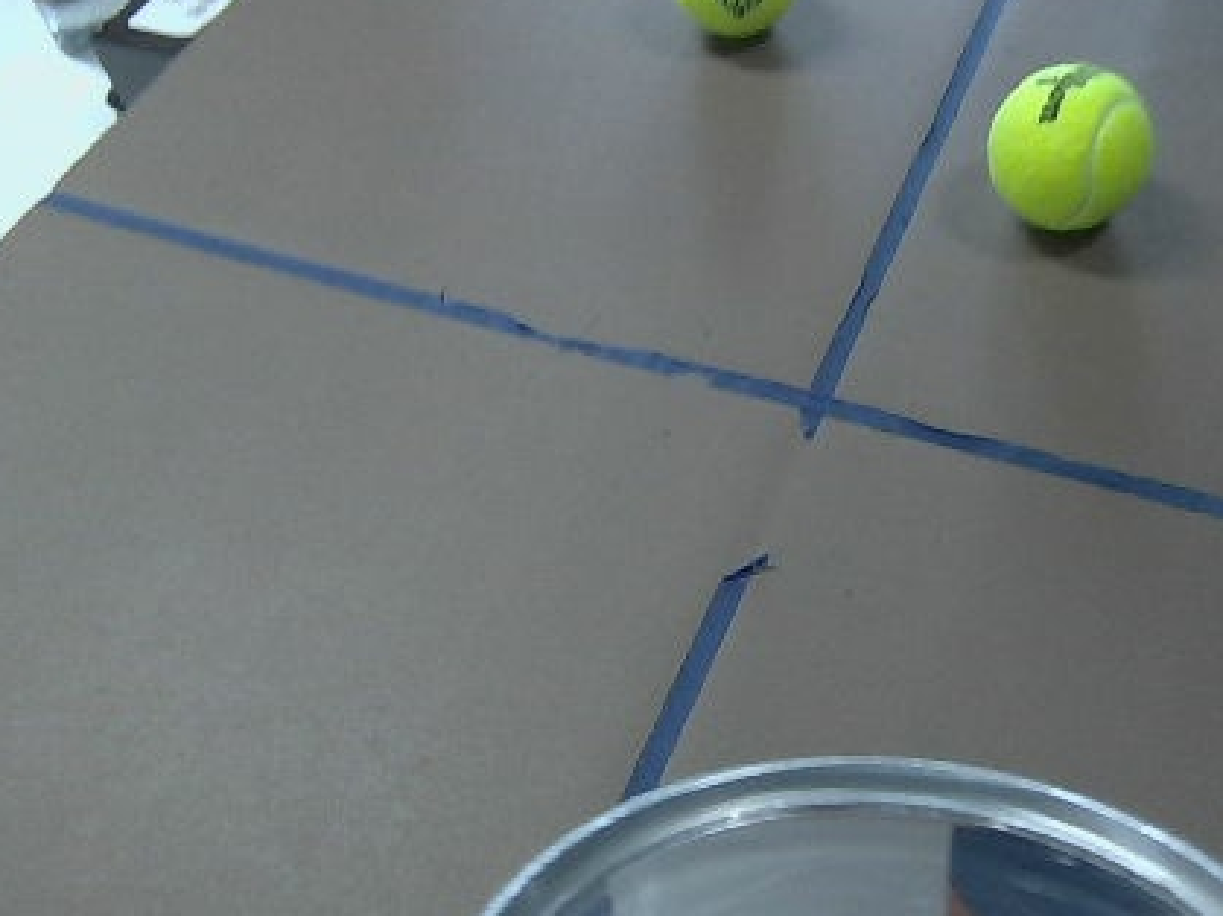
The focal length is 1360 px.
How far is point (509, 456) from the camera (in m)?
0.55
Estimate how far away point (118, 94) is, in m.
0.82
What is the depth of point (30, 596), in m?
0.52
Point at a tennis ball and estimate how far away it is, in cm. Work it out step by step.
Position in the image: (1072, 135)
Edges: (1010, 204), (1130, 85)
Span in pixels = sqrt((1130 - 1010)**2 + (204 - 85)**2) = 169 px
Real span ~ 6.8 cm
Distance from the camera = focal length * real span / span in pixels = 1360 * 6.8 / 169 = 54.7 cm
